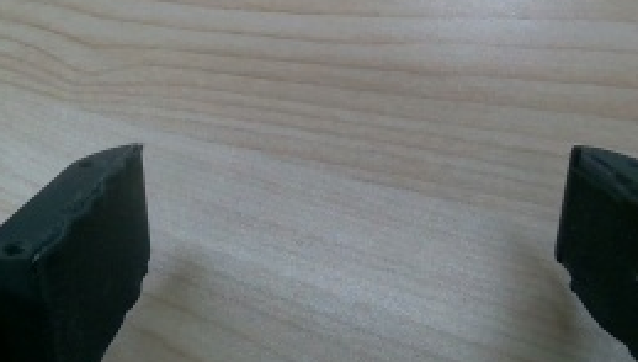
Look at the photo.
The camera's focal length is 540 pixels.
greater camera distance (pixel (117, 355), pixel (48, 252)):
pixel (117, 355)
pixel (119, 163) camera depth:
83 millimetres
shallower of pixel (405, 87) and pixel (245, 311):
pixel (245, 311)
distance from pixel (48, 252) to pixel (245, 311):
48 millimetres
farther one between pixel (156, 18) and pixel (528, 343):
pixel (156, 18)
distance from pixel (119, 163) to pixel (405, 87):
72 millimetres
est. distance pixel (117, 355) to pixel (528, 343):
76 millimetres
